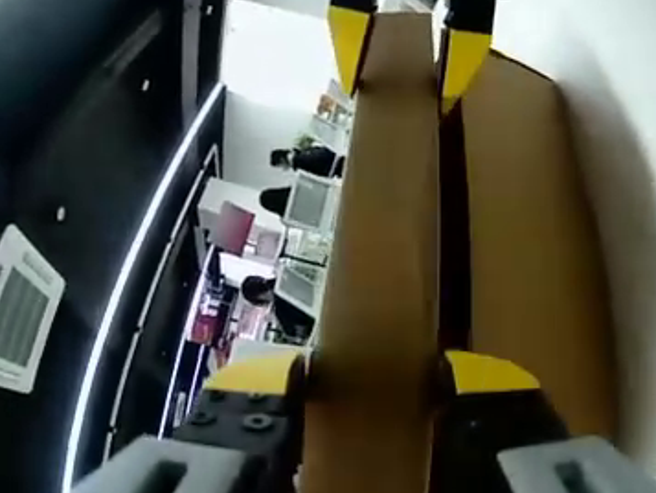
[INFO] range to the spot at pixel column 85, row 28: 221.3 centimetres.
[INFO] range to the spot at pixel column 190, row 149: 512.0 centimetres.
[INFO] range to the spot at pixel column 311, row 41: 485.5 centimetres.
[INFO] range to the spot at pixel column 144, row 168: 392.3 centimetres.
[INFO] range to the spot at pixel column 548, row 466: 5.4 centimetres.
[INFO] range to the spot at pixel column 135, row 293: 462.3 centimetres.
